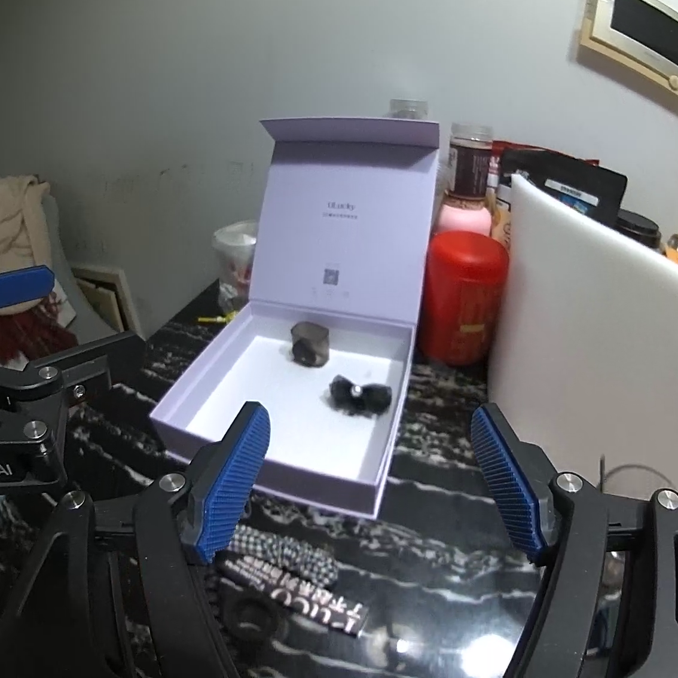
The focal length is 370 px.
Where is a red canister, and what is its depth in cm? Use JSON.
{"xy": [466, 269], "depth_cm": 39.5}
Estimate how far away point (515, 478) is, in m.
0.080
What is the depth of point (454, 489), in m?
0.315
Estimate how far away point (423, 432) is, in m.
0.376
